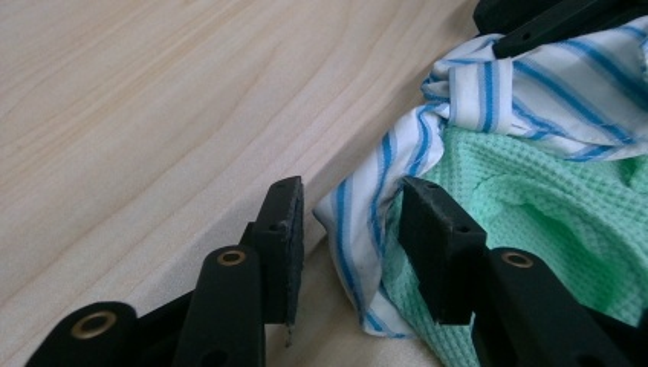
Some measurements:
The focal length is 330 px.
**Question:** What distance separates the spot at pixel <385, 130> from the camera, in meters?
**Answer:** 0.139 meters

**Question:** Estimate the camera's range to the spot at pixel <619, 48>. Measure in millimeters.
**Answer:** 112 millimeters

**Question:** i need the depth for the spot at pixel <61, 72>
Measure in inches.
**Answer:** 5.2 inches

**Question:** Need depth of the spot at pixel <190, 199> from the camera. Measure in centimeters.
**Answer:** 11.9 centimeters

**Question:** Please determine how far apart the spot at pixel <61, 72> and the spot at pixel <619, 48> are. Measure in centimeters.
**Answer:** 20.7 centimeters

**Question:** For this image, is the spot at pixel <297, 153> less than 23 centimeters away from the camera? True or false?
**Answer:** true

